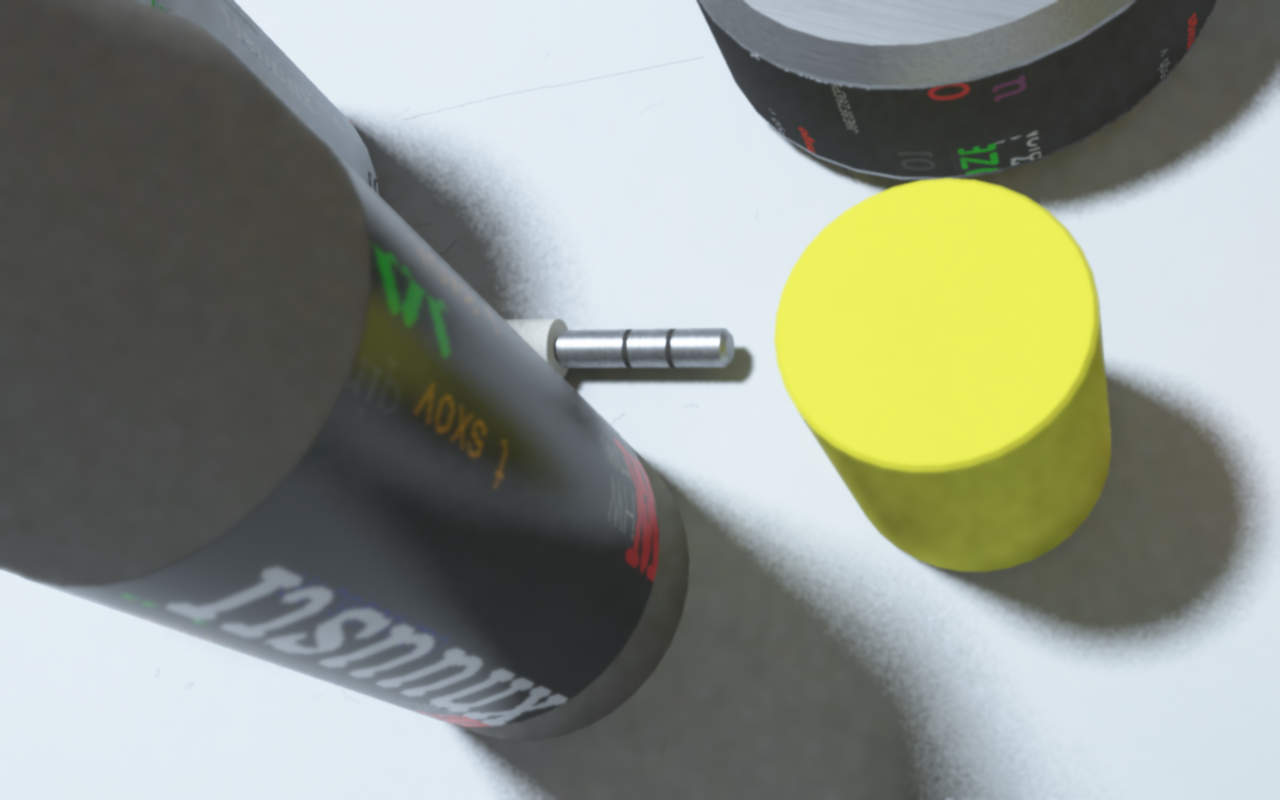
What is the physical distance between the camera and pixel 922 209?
0.169m

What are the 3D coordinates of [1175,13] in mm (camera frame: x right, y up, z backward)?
(78, 56, -199)

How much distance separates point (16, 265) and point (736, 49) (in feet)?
0.449

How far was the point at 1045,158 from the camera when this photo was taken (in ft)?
0.714

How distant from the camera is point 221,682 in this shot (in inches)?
9.19

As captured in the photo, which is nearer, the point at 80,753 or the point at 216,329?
the point at 216,329

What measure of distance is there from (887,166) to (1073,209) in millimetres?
29

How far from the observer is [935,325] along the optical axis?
0.534 ft

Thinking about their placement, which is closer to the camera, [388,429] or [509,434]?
[388,429]

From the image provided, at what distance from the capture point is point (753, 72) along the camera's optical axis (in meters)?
0.214

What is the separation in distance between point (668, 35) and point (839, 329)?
0.105 m

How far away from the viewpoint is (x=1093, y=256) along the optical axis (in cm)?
20.9

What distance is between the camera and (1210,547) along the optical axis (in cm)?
18.8

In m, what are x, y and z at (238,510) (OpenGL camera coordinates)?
(-0.035, -0.010, -0.120)

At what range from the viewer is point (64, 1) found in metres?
0.105

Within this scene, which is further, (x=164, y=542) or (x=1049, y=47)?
(x=1049, y=47)
